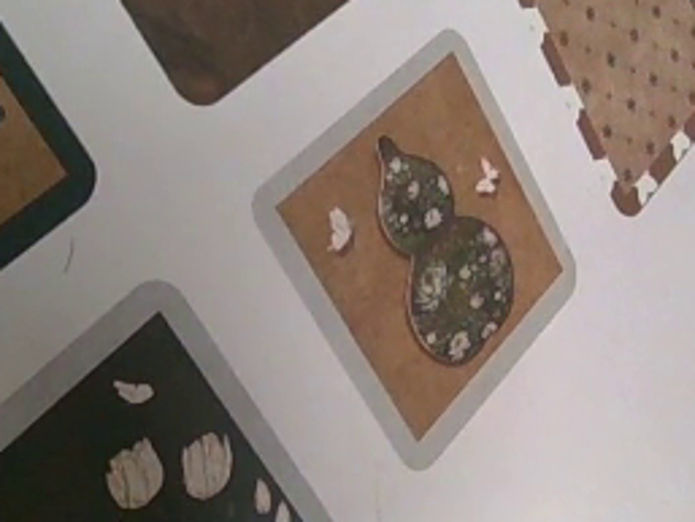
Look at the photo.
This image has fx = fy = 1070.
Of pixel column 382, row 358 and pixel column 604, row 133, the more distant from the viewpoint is pixel column 604, row 133.
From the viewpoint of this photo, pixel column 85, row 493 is 9.4 cm away.
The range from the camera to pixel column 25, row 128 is 9.3 cm.
